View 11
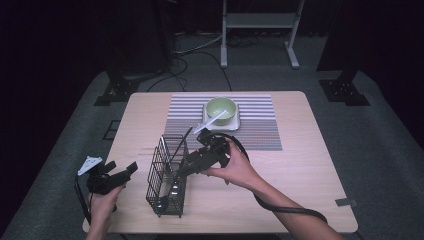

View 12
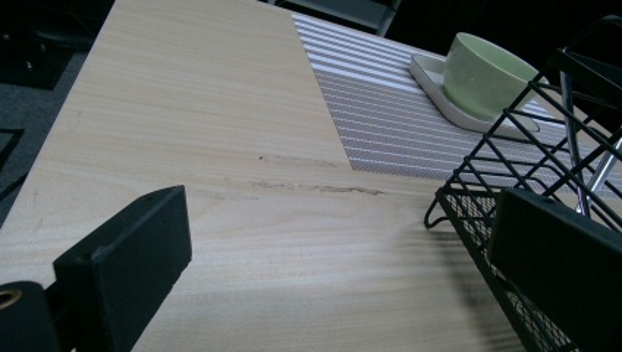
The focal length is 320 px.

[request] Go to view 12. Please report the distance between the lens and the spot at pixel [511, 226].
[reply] About 7.9 cm.
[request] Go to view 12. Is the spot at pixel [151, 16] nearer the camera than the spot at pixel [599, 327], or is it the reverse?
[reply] The spot at pixel [599, 327].
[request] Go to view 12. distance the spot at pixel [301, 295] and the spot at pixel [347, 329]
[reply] About 2.8 cm.
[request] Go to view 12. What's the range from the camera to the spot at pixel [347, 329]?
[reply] About 15.7 cm.
